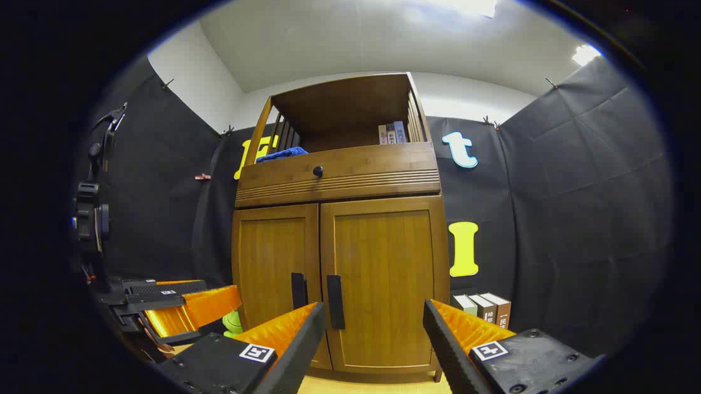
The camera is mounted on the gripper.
Give me the depth of the wooden double-door shoe cabinet at [339, 277]. 38.5 centimeters
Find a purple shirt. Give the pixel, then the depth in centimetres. not in view
Which is at less depth: the spot at [500, 175] or the round knob? the round knob
